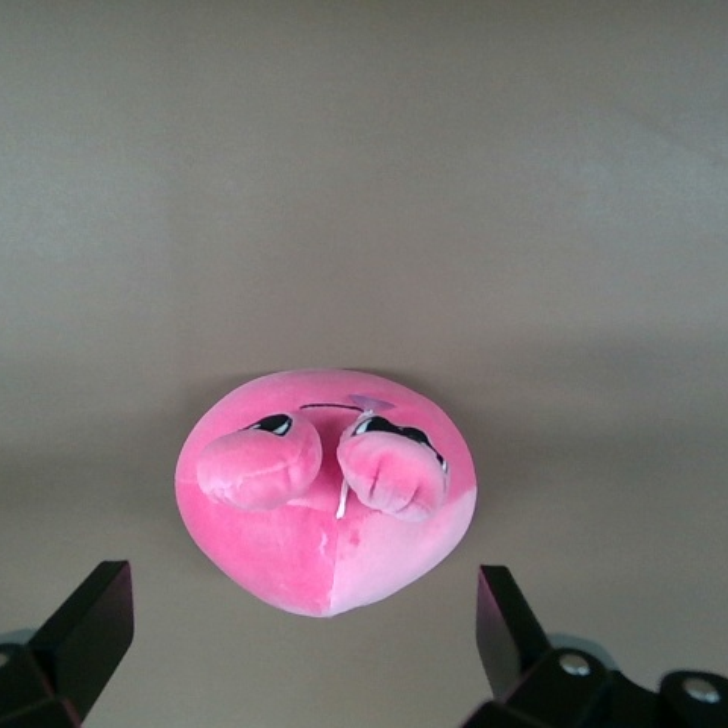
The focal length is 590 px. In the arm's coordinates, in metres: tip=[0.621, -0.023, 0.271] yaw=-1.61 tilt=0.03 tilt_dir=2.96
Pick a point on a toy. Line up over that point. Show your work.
Toy: pixel (326, 484)
Spot straight below the gripper: (326, 450)
Error right in the picture ≈ 0.000 m
Error up in the picture ≈ -0.017 m
Picture right, in the arm's axes = (cos(yaw), sin(yaw)) = (cos(-1.61), sin(-1.61)) = (-0.039, -0.999)
Picture up, in the arm's axes = (-sin(yaw), cos(yaw)) = (0.999, -0.039)
Move = error right × picture right + error up × picture up = 0.000 × (-0.039, -0.999) + (-0.017) × (0.999, -0.039) = (-0.017, 0.001) m
Target = tip + move = (0.621, -0.023) + (-0.017, 0.001) = (0.604, -0.022) m
Length of the move = √((-0.017)² + 0.001²) = 0.017 m
Already lined up (within 0.02 m)? 0.017 < 0.02, so yes
